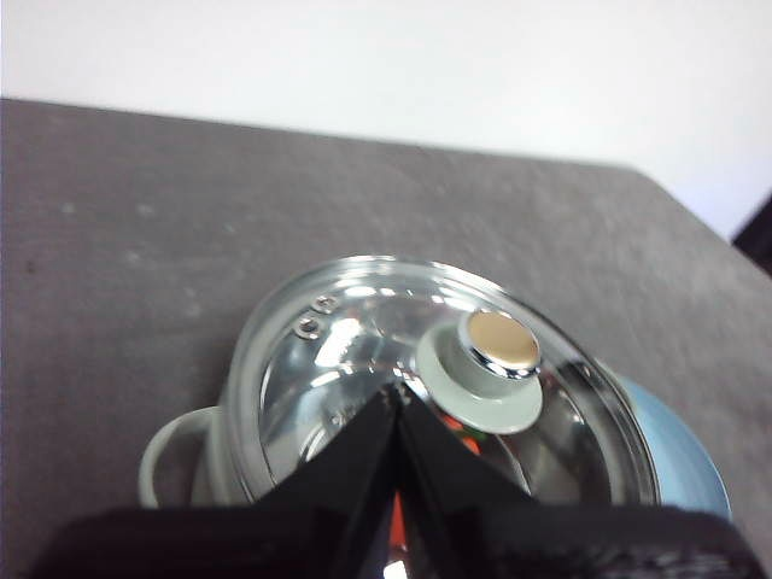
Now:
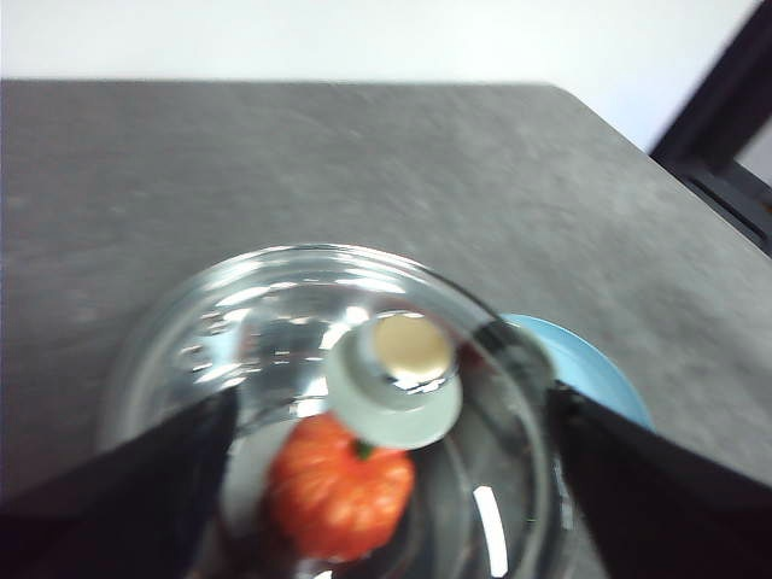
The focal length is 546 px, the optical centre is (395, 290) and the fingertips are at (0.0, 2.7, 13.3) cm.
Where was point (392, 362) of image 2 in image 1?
[485, 349]
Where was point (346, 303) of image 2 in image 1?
[433, 323]
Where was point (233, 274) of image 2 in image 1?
[344, 272]
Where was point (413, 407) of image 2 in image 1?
[497, 396]
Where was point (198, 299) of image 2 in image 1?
[312, 290]
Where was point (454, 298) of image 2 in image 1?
[539, 329]
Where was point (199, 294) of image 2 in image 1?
[313, 286]
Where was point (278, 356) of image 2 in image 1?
[369, 361]
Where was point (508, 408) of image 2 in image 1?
[583, 439]
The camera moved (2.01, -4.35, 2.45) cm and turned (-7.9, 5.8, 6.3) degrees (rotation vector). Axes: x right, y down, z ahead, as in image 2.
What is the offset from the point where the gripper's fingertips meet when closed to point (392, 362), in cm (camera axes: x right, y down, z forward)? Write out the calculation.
Same point in image 1: (485, 349)
Lens distortion: small
Without the rotation = (485, 349) rotated by (7.9, -5.8, -6.3) degrees = (430, 266)
Parallax in y = 266 - 362 = -96 px
Pixels from centre = 266 - 290 = -24 px
Depth = (focal length * move down - pixels from centre * move ahead) / parallax = (546 * (-4.35) - (-24) * 2.45) / (-96) = (-2375.1 - (-58.8)) / (-96) = -2316.3 / (-96) = 24.1 cm
Right of the camera = (x - centre x) * depth / focal length = (392 - 395) * 24.1 / 546 = -0.1 cm
Down from the camera = (y - centre y) * depth / focal length = (362 - 290) * 24.1 / 546 = 3.2 cm
From the fingertips = (right, down, depth) - fingertips = (-0.1, 3.2, 24.1) - (0.0, 2.7, 13.3) = (-0.1, 0.5, 10.8) cm
Would the fingertips close on that exact spot? no
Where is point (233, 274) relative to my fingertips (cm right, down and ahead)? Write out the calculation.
Same point in image 1: (344, 272)
Lens distortion: small
Without the rotation = (344, 272) rotated by (7.9, -5.8, -6.3) degrees = (281, 204)
Parallax in y = 204 - 274 = -70 px
Pixels from centre = 204 - 290 = -86 px
Depth = (focal length * move down - pixels from centre * move ahead) / parallax = (546 * (-4.35) - (-86) * 2.45) / (-70) = (-2375.1 - (-210.7)) / (-70) = -2164.4 / (-70) = 30.9 cm
Right of the camera = (x - centre x) * depth / focal length = (233 - 395) * 30.9 / 546 = -9.2 cm
Down from the camera = (y - centre y) * depth / focal length = (274 - 290) * 30.9 / 546 = -0.9 cm
From the fingertips = (right, down, depth) - fingertips = (-9.2, -0.9, 30.9) - (0.0, 2.7, 13.3) = (-9.2, -3.6, 17.6) cm
Would the fingertips close on that exact spot? no
